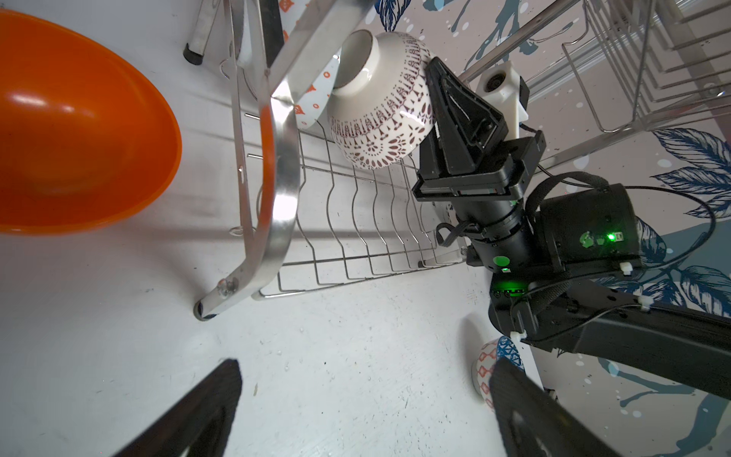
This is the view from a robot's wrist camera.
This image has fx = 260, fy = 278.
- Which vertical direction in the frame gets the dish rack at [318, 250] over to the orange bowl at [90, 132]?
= up
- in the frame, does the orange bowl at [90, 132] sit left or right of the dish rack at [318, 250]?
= left
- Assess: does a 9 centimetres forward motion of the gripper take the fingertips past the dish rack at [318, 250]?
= No
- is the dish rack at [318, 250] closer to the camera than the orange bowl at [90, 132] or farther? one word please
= farther
